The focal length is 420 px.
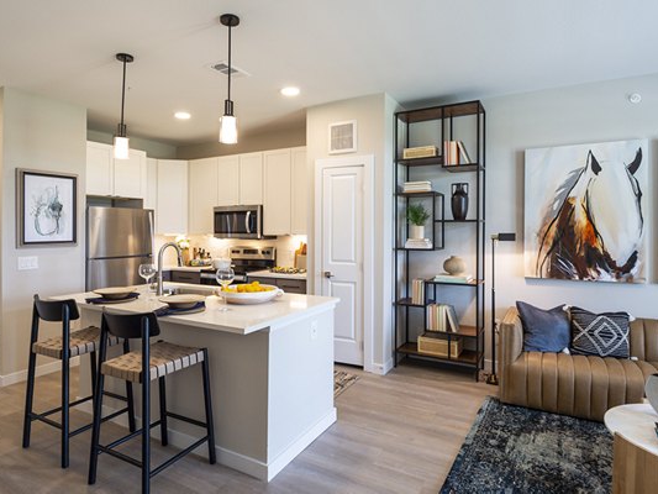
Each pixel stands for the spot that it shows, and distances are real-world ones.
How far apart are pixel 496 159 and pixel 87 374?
13.2ft

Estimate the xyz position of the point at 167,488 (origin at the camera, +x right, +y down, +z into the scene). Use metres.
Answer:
(-0.85, 1.26, 2.17)

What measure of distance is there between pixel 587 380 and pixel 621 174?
1814 mm

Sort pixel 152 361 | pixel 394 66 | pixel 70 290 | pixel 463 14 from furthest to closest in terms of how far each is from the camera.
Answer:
1. pixel 70 290
2. pixel 394 66
3. pixel 463 14
4. pixel 152 361

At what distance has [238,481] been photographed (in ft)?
7.43

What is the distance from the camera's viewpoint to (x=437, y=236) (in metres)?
4.36

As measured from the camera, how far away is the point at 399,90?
12.9ft

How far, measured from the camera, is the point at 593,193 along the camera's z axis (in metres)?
3.69

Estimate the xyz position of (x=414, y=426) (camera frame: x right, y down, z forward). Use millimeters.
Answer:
(593, 1252, 2933)

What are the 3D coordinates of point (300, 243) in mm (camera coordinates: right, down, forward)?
(-364, -41, 5319)

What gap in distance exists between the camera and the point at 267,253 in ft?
18.0

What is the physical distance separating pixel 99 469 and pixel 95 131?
4.31m

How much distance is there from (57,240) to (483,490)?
13.7 feet

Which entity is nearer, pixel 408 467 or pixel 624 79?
pixel 408 467

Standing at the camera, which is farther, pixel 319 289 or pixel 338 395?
pixel 319 289

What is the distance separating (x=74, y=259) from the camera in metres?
4.27

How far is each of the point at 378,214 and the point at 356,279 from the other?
2.25 ft

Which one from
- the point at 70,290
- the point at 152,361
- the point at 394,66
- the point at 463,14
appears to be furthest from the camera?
the point at 70,290

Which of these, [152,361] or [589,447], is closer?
[152,361]

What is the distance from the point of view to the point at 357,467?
95.2 inches

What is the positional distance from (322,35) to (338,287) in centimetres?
233

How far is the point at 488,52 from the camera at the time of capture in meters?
3.12

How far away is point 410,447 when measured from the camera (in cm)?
264
